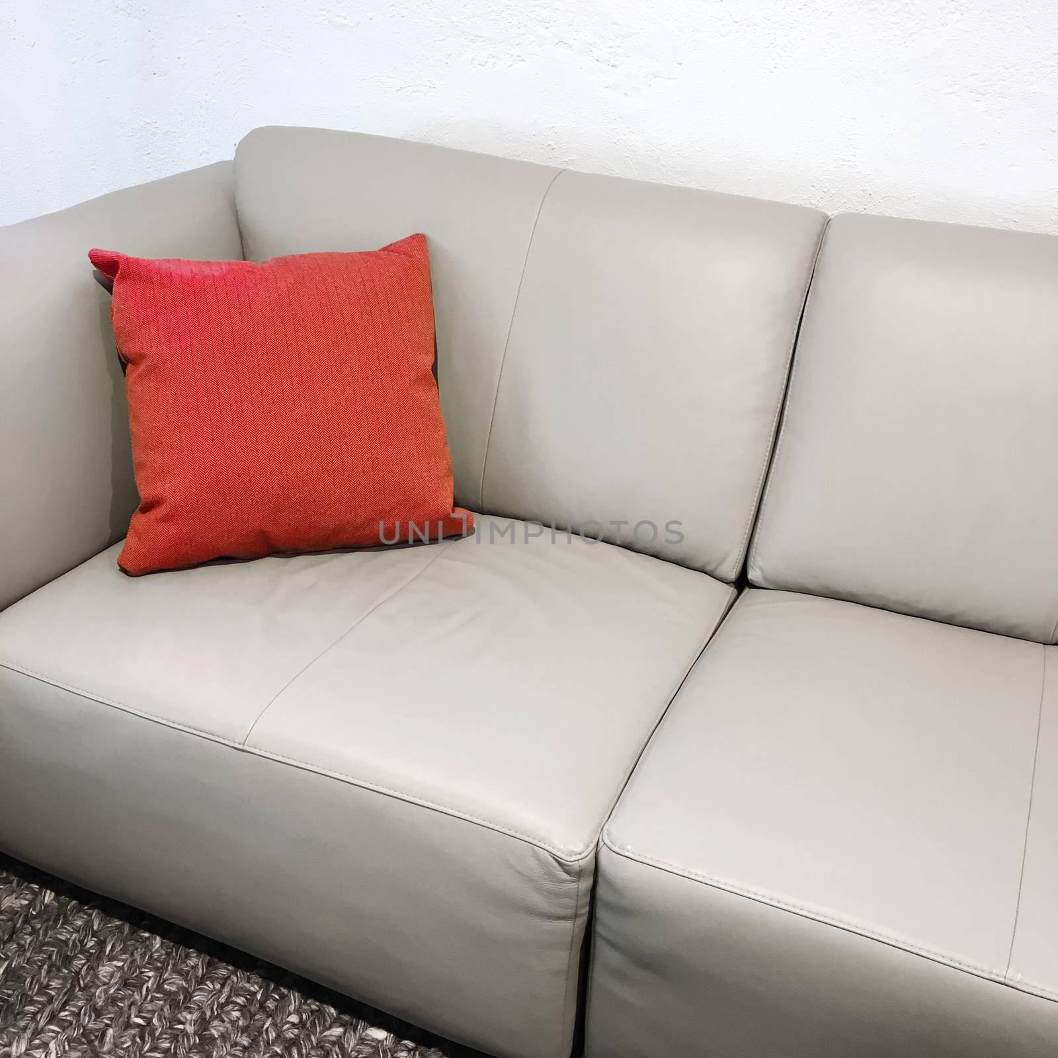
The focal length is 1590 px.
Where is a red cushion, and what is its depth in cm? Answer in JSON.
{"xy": [280, 403], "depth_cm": 206.1}
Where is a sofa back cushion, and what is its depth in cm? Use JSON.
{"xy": [569, 327], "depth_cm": 219.1}
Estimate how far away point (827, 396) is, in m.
2.094
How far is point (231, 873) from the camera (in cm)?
191.9
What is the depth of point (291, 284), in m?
2.110
